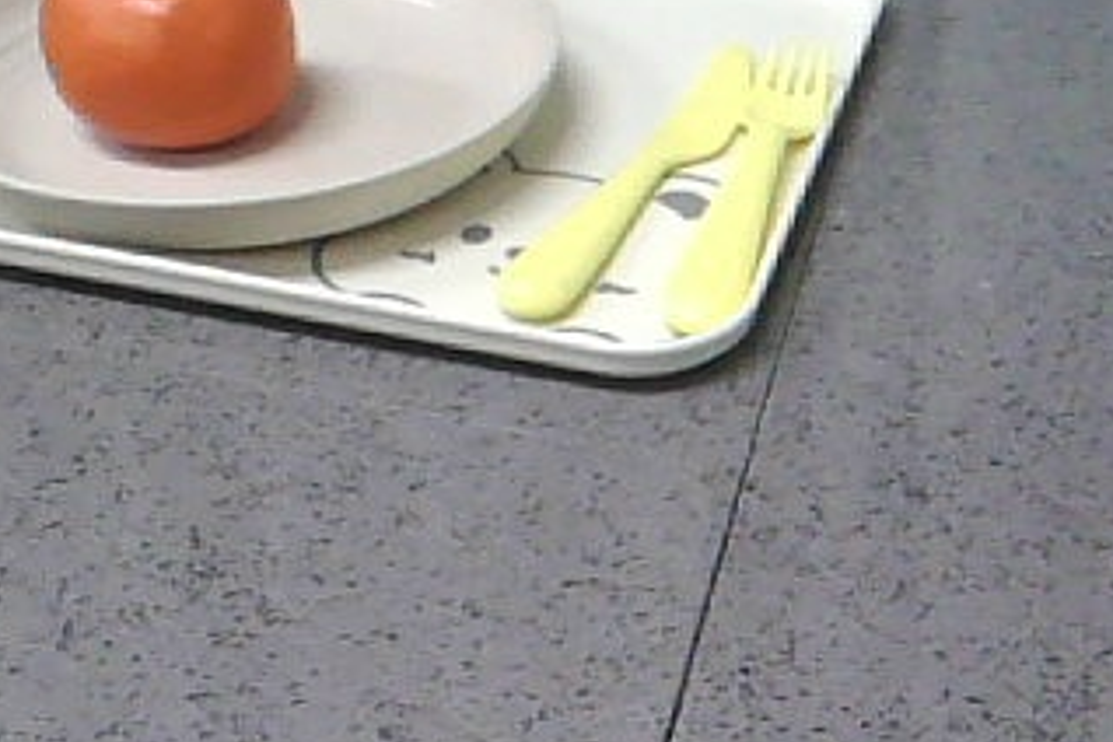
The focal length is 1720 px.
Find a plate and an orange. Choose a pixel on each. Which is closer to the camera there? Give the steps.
Plate: pixel (425, 36), depth: about 58.6 cm
Orange: pixel (169, 22), depth: about 47.9 cm
Comparison: 47.9 < 58.6
Closer to the camera: orange
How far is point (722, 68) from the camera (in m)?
0.563
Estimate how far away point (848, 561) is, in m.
0.399
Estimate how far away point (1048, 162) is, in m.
0.537
